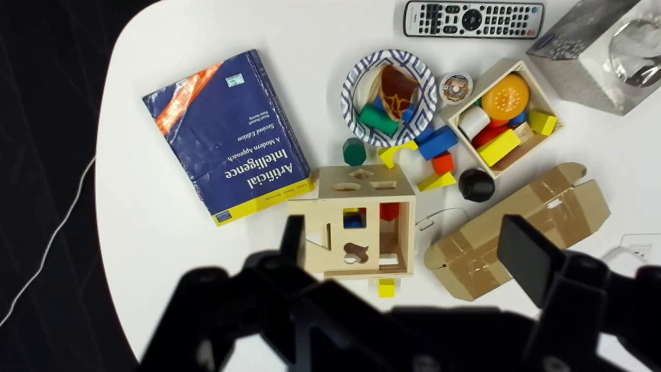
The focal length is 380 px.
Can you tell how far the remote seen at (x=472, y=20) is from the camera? 56.7 centimeters
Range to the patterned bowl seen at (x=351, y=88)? 59.3 centimeters
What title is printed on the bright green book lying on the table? The book is blue, and its title is "Artificial Intelligence".
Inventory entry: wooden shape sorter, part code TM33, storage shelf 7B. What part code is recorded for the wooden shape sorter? The recorded part code is TM33.
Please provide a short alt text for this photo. A robotic gripper is positioned above a white table holding a book, a remote control, a patterned bowl, toy blocks and a wooden shape sorter.
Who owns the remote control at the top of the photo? The photo does not show who owns the remote control.
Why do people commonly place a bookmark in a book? People commonly use a bookmark to find the page at which they stopped reading.
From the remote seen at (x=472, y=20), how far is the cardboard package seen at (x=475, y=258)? 38.4 centimeters
